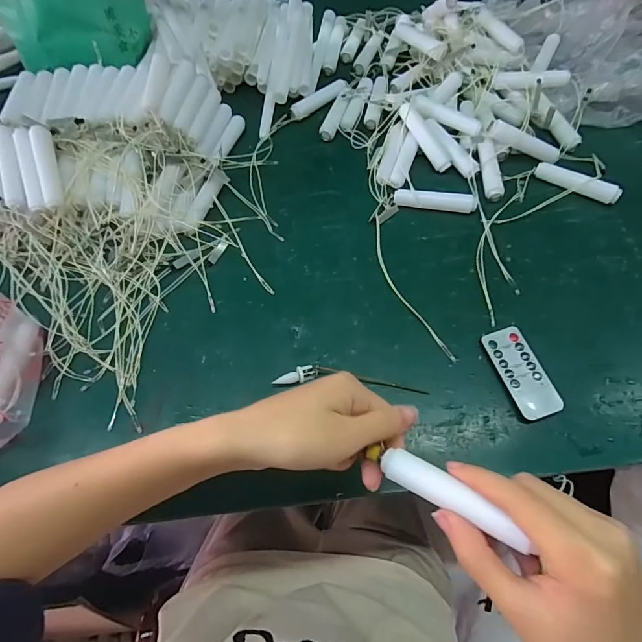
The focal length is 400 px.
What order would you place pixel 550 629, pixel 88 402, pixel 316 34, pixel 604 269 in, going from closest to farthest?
pixel 550 629 → pixel 88 402 → pixel 604 269 → pixel 316 34

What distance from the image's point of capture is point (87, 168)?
0.432m

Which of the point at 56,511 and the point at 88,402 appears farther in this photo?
the point at 88,402

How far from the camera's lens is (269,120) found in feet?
1.710

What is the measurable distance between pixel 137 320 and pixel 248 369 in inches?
4.98

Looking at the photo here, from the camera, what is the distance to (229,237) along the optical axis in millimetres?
440

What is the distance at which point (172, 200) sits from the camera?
0.438m

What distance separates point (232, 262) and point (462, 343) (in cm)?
25.0

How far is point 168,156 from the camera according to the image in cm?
43.4

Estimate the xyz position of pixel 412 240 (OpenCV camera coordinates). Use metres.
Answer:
(0.099, -0.087, 0.436)

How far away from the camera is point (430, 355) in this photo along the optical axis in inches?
14.76

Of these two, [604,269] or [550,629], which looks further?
[604,269]

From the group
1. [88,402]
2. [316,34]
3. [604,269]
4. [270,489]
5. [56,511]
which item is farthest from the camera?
[316,34]

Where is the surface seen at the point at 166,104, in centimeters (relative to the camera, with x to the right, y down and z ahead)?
(-17.2, -24.2, 44.7)

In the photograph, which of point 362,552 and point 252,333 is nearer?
point 252,333

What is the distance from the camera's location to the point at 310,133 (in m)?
0.518

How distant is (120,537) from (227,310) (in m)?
0.796

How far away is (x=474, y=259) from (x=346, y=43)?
0.399m

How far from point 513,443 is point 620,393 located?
0.376 feet

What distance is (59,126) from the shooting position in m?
0.429

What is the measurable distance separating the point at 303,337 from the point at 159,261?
0.176 metres

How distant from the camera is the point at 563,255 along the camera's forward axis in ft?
1.382

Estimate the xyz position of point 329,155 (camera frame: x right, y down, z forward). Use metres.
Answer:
(0.010, -0.207, 0.502)
